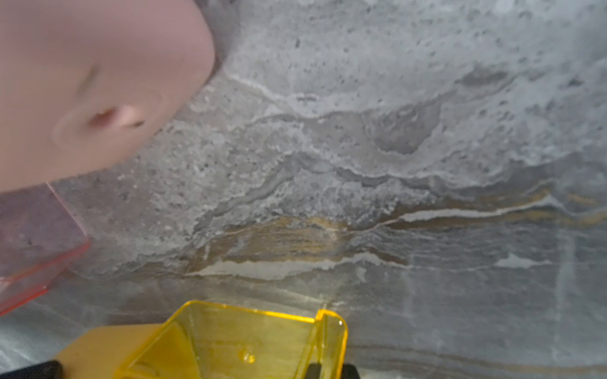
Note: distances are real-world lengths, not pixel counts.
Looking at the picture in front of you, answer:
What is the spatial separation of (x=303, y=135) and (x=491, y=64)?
48mm

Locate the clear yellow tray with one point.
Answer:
[243,353]

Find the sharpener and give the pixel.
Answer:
[105,348]

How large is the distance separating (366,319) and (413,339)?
1.6 cm

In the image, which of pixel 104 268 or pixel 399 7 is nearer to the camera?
pixel 399 7

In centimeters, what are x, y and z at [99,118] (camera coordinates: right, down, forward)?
(-4.2, -1.4, 6.9)

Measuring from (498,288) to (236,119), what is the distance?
0.086 m

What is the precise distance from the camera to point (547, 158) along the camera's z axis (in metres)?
0.065

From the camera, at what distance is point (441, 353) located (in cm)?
8.7

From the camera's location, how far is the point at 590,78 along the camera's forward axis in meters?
0.059

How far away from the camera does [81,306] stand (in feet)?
0.464

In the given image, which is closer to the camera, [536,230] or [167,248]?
[536,230]

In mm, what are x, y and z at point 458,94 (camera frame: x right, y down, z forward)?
(37, -21, 69)

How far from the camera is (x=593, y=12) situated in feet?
0.187

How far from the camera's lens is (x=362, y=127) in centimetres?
7.9

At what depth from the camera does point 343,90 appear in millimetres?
78

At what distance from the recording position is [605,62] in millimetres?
58

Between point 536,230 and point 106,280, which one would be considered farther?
point 106,280

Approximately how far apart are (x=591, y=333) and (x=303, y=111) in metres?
0.095
